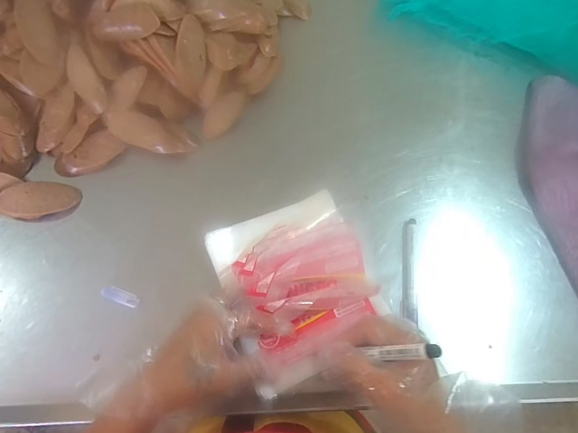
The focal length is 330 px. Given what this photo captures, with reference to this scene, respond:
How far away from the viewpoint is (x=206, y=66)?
0.445m

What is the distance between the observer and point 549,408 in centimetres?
114.1

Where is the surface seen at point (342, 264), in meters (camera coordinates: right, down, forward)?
(0.054, 0.050, 0.341)

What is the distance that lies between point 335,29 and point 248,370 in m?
0.523

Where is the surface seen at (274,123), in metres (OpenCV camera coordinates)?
(-0.023, -0.129, 0.470)

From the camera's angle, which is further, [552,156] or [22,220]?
[552,156]

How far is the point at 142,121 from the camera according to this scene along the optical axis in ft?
1.412

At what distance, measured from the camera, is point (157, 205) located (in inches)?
16.51

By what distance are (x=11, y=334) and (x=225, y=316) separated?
26.4 centimetres

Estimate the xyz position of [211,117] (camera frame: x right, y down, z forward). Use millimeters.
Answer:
(-106, -133, 450)

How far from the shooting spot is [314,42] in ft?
1.786

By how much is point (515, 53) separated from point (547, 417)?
1.216 meters

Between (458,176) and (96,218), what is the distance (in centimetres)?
47.0

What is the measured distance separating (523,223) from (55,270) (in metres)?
0.577

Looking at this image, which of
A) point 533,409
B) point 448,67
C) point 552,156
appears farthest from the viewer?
point 533,409

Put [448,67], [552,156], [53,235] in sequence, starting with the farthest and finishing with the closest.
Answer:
[448,67], [552,156], [53,235]

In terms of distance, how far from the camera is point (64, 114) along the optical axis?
42.4cm

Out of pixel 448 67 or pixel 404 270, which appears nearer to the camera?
pixel 404 270

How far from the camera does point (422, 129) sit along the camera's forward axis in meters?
0.478

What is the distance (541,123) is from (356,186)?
10.96 inches

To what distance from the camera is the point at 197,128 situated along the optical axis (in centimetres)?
44.6

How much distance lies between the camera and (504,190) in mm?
450

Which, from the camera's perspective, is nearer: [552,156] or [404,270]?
[404,270]
